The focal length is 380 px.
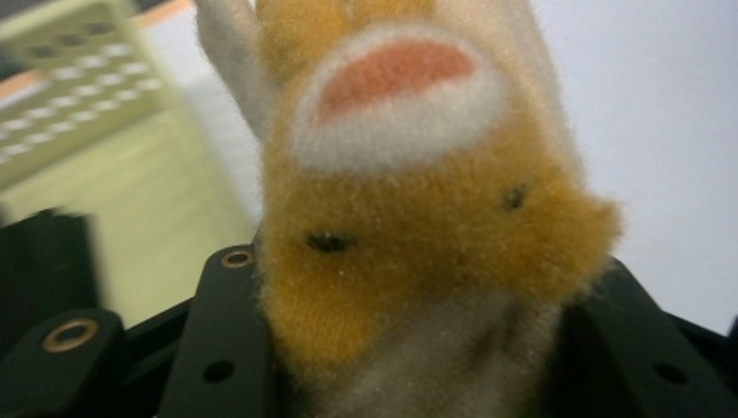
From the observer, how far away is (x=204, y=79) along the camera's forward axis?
0.27 metres

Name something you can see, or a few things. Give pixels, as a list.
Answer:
- plush toy (409,216)

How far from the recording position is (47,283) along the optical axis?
0.20 m

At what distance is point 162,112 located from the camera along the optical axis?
26.2cm

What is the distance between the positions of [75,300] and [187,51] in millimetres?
184

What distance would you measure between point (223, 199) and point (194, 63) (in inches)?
4.36

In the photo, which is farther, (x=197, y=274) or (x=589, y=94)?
(x=589, y=94)

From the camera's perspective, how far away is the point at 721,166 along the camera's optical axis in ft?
0.79

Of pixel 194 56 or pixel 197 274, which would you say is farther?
pixel 194 56

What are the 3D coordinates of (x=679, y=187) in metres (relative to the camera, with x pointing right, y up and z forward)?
(0.198, 0.013, 0.236)

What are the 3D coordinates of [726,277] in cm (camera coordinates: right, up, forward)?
(21.0, -4.1, 21.8)

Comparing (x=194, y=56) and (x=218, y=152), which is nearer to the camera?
(x=218, y=152)

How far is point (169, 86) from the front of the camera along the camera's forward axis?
229 mm

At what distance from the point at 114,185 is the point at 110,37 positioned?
0.297 ft

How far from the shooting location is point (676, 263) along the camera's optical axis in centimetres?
22.2

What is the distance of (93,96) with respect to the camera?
0.23m

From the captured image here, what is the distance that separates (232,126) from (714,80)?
33.3 centimetres

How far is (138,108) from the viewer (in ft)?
0.82
